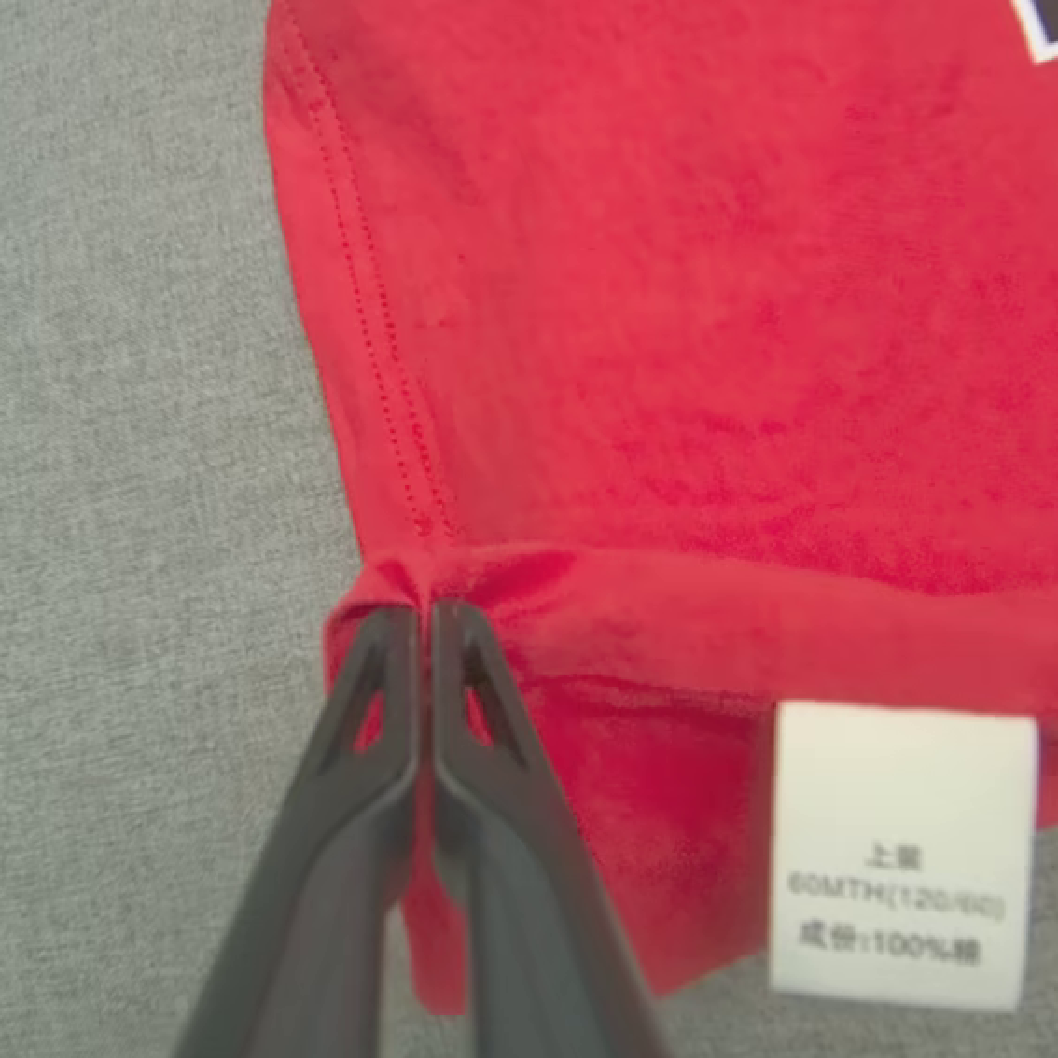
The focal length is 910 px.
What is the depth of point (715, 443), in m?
0.155
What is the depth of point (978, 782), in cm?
10.0
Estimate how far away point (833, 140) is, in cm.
16.0
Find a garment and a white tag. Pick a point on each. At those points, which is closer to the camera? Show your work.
Garment: at (948, 306), depth: about 15.1 cm
White tag: at (898, 782), depth: about 10.3 cm
Comparison: 10.3 < 15.1
Closer: white tag
